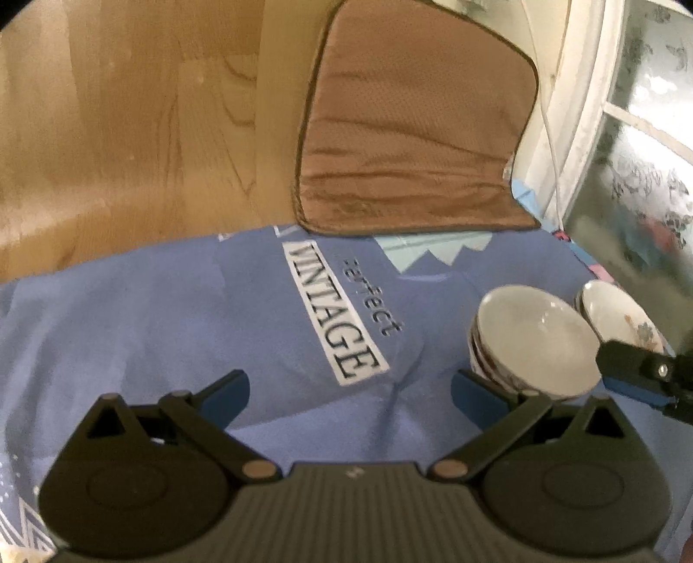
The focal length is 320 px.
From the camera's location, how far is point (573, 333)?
0.179 m

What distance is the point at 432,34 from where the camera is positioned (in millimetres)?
279

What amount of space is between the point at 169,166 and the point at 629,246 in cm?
70.0

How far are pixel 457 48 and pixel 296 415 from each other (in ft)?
1.406

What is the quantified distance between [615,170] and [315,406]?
0.593m

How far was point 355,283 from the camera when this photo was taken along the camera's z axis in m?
0.271

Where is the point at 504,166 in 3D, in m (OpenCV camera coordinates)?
(0.250, -0.220, 0.468)

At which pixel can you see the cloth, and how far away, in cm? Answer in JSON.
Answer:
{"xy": [173, 325], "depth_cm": 21.0}

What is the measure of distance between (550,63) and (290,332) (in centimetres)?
59.4

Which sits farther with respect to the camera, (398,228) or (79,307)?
(398,228)

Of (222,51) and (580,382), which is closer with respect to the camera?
(580,382)

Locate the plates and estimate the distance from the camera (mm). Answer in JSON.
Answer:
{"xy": [620, 321], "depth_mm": 245}

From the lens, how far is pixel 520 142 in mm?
461

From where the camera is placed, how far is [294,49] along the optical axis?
26.3 centimetres

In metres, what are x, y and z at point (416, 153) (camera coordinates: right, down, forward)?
(0.081, -0.190, 0.392)

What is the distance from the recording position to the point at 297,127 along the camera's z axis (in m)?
0.330

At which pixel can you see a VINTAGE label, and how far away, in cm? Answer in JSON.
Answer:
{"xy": [334, 312], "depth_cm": 24.2}

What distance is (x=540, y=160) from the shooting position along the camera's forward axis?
0.491m

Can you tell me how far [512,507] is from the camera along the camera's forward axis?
0.045 m

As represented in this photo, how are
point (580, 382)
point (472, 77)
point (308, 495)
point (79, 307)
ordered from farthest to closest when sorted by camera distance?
1. point (472, 77)
2. point (79, 307)
3. point (580, 382)
4. point (308, 495)

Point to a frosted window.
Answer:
[641, 173]
